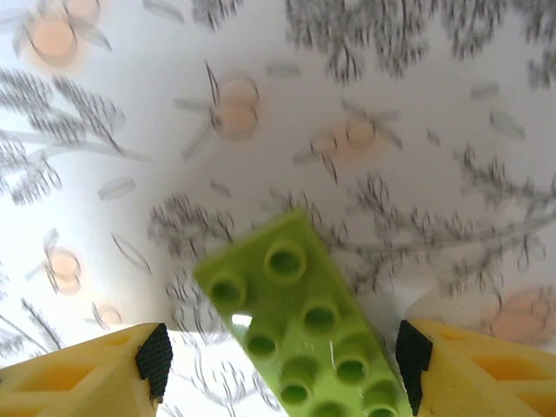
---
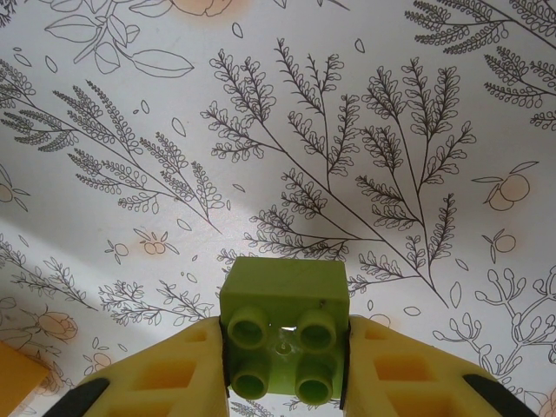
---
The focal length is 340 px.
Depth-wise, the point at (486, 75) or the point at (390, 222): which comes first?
The point at (486, 75).
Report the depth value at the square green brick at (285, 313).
Around 8.2 cm.
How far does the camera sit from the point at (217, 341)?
Around 7.8 cm.
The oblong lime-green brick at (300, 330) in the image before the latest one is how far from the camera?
Around 8.5 cm.
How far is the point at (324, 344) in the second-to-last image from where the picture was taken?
Around 8.6 cm.
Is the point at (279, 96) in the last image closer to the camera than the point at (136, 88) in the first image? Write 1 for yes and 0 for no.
0
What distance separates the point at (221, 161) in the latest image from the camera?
Around 11.9 cm.
